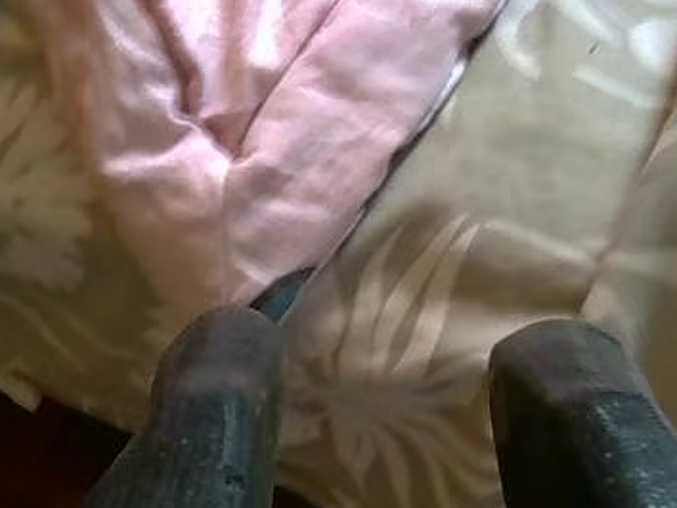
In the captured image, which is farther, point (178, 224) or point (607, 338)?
point (178, 224)

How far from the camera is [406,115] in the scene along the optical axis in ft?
0.864

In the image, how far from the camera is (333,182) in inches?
9.94

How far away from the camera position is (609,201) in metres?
0.251

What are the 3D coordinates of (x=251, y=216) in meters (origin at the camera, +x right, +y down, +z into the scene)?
(-0.027, -0.011, 0.243)

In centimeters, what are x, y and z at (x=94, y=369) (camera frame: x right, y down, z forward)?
(-10.9, 5.2, 34.1)

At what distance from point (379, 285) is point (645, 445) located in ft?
0.646

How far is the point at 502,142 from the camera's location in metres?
0.265

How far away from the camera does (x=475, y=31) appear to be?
277 millimetres

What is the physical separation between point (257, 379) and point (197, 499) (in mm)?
22

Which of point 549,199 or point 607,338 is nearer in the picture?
point 607,338

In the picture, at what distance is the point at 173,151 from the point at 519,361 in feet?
0.566

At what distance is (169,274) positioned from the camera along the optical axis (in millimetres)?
242

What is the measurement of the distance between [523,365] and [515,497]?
17mm

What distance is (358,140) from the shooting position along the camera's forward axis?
0.256m

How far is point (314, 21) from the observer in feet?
0.874

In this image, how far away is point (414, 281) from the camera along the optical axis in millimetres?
259

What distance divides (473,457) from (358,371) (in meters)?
0.050

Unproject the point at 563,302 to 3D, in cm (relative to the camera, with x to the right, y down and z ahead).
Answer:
(7.2, 1.6, 24.6)

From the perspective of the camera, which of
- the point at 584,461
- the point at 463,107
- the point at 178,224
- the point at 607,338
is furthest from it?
the point at 463,107

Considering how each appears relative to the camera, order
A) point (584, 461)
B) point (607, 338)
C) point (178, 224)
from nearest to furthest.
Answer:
point (584, 461) < point (607, 338) < point (178, 224)

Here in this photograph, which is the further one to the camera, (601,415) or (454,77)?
(454,77)

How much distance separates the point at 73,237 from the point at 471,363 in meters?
0.147
